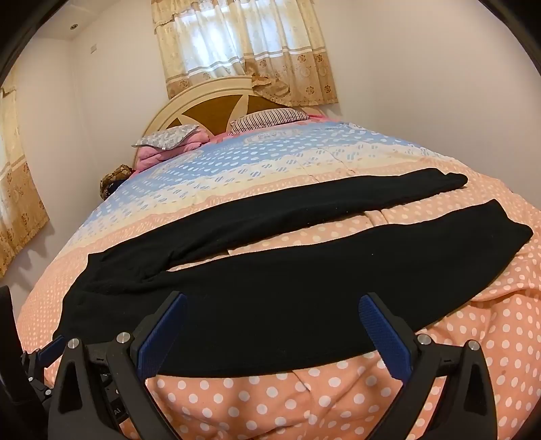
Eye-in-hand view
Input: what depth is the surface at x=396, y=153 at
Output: 0.52 m
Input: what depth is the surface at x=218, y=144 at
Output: 1.21 m
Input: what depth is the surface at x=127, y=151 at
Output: 1.58 m
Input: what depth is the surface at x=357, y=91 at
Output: 1.59 m
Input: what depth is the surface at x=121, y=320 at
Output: 0.21 m
